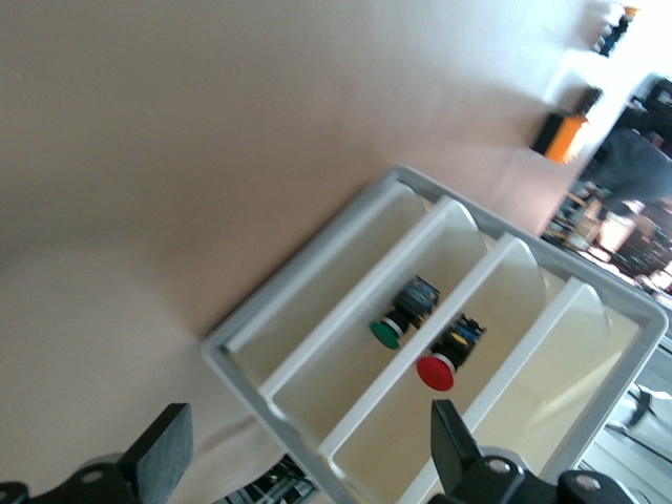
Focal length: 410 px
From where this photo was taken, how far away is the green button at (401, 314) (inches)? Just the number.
16.2
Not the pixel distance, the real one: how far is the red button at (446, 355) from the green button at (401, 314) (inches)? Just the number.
2.4
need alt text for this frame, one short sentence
A divided tray on a pale surface holds a green and a red push button, with black gripper fingers at the bottom edge.
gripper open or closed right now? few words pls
Open, fingers apart
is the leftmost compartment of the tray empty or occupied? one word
Empty
